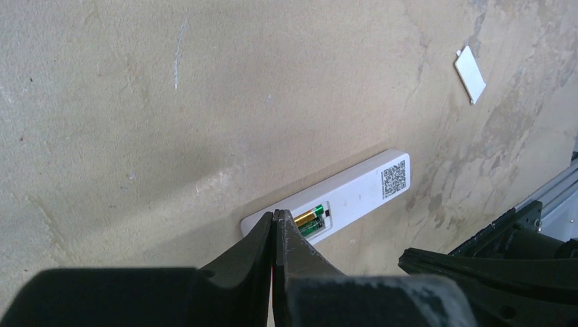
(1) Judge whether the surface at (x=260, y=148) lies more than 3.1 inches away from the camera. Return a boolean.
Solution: true
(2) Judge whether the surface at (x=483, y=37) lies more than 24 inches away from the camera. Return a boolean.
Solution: false
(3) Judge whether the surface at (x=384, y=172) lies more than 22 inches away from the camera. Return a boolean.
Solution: false
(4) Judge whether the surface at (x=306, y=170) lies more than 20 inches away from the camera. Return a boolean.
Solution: false
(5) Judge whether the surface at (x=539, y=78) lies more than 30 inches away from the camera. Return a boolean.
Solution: false
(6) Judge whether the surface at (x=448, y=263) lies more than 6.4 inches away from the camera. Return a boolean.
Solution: true
